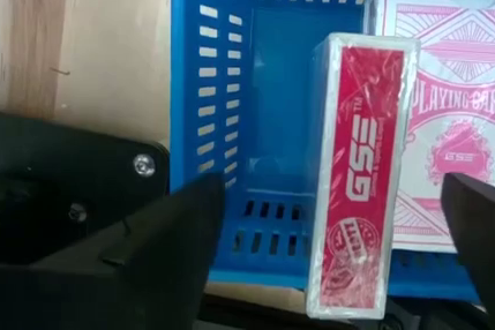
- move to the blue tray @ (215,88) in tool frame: 1.7 inches to the left; 0.8 inches up; 1.6 inches forward
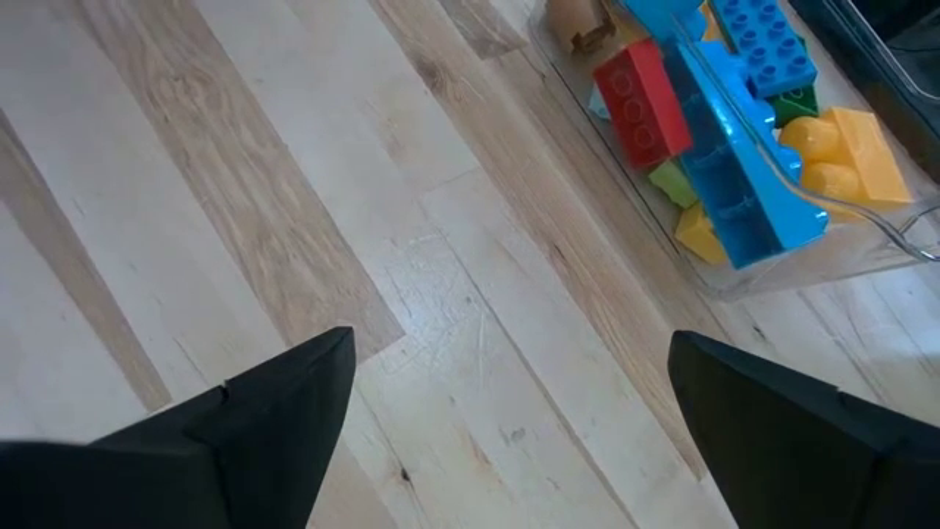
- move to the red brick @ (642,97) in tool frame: 3.3 inches to the right; 2.0 inches up; 7.2 inches forward
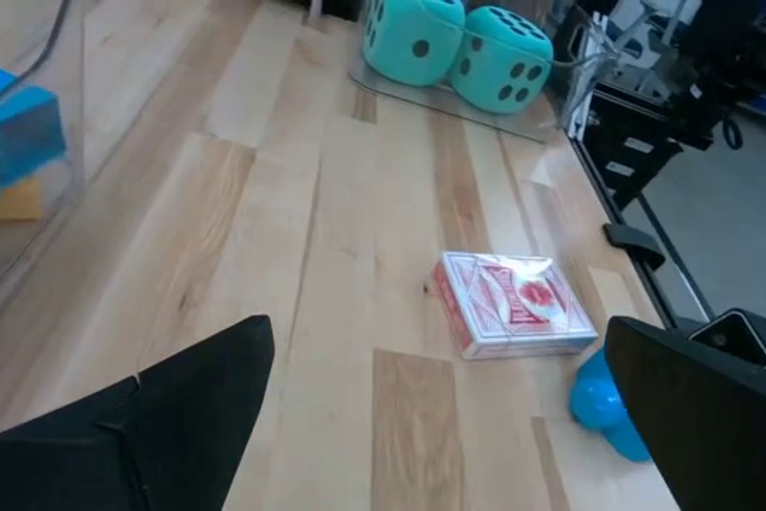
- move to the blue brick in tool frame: 3.9 inches to the right; 4.0 inches down; 4.3 inches forward
